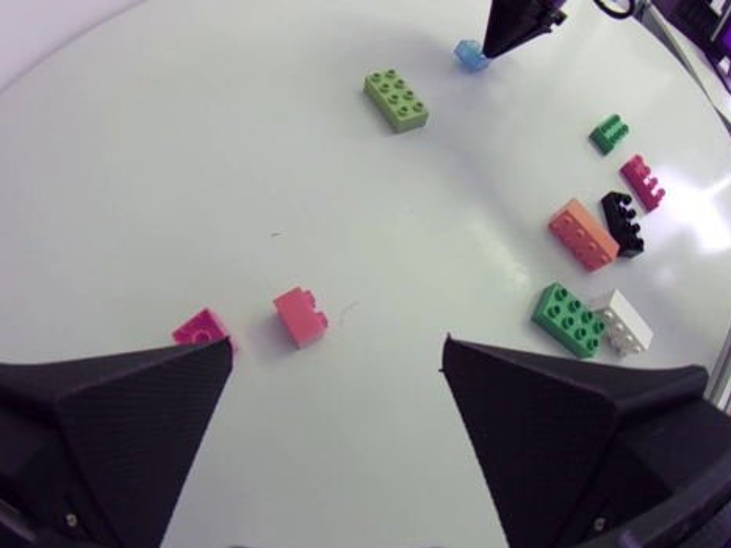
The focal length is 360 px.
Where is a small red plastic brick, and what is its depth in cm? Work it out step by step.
Pixel: (304, 320)
Edges: (289, 292), (315, 339)
Span in pixels = √((315 - 289)² + (339 - 292)²) = 54 px
Physical span ≈ 3.2 cm
Depth = focal length × physical span / span in pixels = 360 × 3.2 / 54 = 21.3 cm
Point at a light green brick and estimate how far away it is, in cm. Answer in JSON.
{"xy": [401, 107], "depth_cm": 28.4}
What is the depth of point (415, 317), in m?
0.244
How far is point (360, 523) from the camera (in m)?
0.192
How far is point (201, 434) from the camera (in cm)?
9.1
